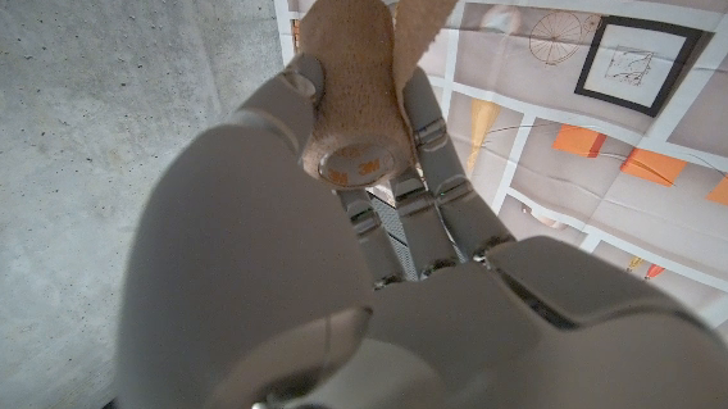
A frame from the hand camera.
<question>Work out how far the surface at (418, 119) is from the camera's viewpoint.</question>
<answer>Roughly 125 mm.</answer>
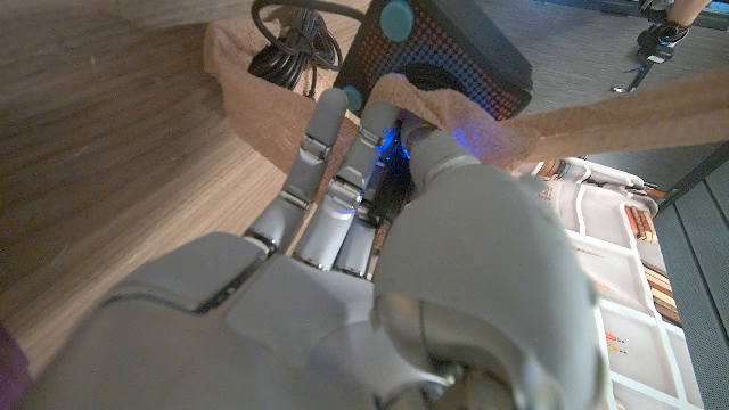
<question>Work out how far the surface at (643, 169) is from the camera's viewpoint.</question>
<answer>Roughly 1718 mm.</answer>
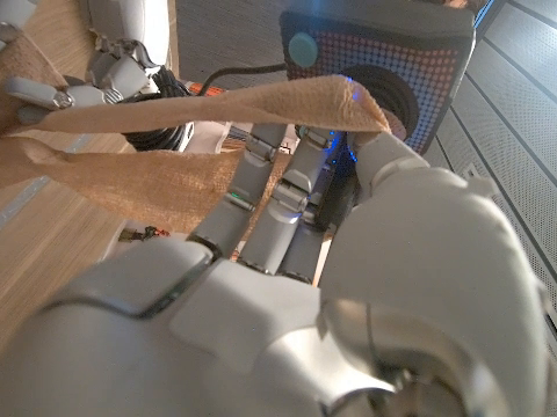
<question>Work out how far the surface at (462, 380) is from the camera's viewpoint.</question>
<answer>Roughly 42 mm.</answer>
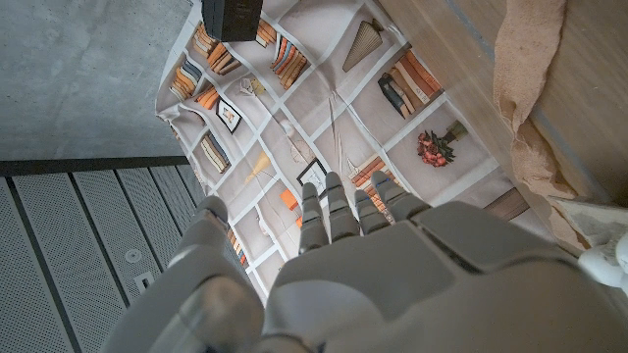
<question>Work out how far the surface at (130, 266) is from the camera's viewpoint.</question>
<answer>Roughly 1189 mm.</answer>
